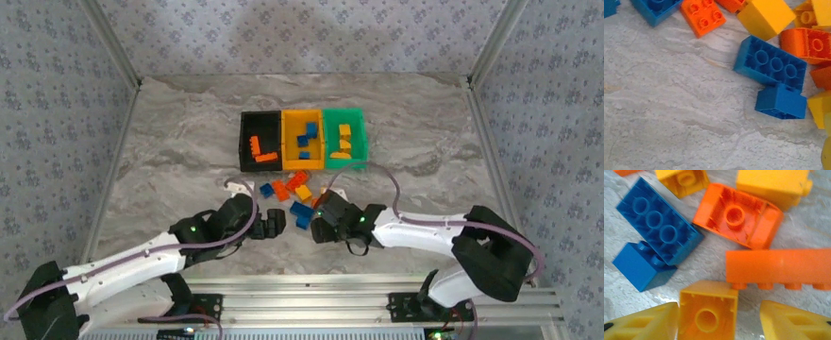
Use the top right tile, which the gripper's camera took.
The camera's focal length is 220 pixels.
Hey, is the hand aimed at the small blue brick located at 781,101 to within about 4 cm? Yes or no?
No.

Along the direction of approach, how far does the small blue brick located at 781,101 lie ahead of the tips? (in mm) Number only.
85

